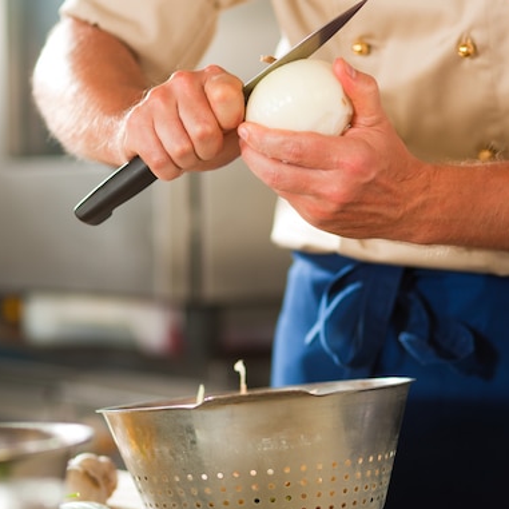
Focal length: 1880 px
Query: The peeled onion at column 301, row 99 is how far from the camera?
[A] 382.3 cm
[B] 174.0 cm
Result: [B] 174.0 cm
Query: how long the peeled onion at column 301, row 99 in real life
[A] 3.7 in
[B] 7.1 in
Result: [A] 3.7 in
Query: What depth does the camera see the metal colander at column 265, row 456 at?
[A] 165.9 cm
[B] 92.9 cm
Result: [A] 165.9 cm
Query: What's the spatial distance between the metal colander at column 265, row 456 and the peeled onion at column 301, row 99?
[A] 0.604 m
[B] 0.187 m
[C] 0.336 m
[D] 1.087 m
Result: [C] 0.336 m
